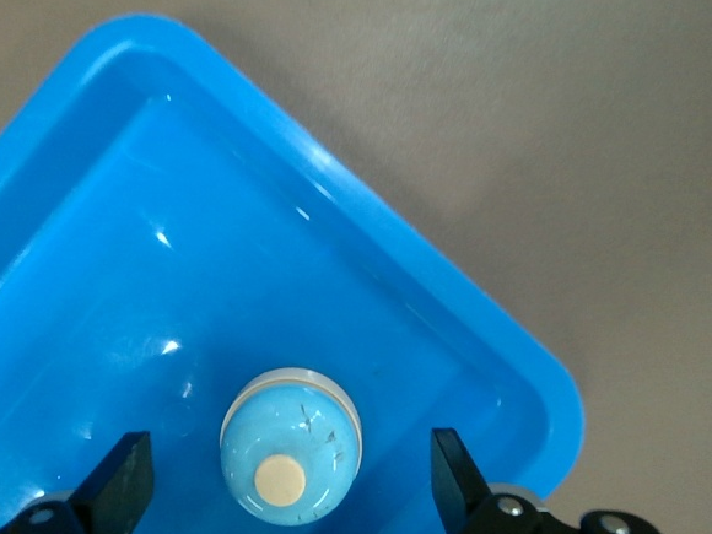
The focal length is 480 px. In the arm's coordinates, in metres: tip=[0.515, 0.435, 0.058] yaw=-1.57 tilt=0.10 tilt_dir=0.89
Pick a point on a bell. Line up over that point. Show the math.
Bell: at (290, 448)
Spot straight below the gripper: (301, 405)
Gap right in the picture: about -0.003 m
Gap up in the picture: about -0.015 m
Picture right, in the arm's axes = (cos(yaw), sin(yaw)) = (cos(-1.57), sin(-1.57)) = (0.001, -1.000)
Picture up, in the arm's axes = (-sin(yaw), cos(yaw)) = (1.000, 0.001)
Move = gap right * picture right + gap up * picture up = -0.003 * (0.001, -1.000) + (-0.015) * (1.000, 0.001) = (-0.015, 0.003) m
New position = tip + move = (0.515, 0.435) + (-0.015, 0.003) = (0.500, 0.438) m
Distance to move = sqrt((-0.015)^2 + 0.003^2) = 0.015 m
Already lined up (within 0.02 m)? 0.015 < 0.02, so yes
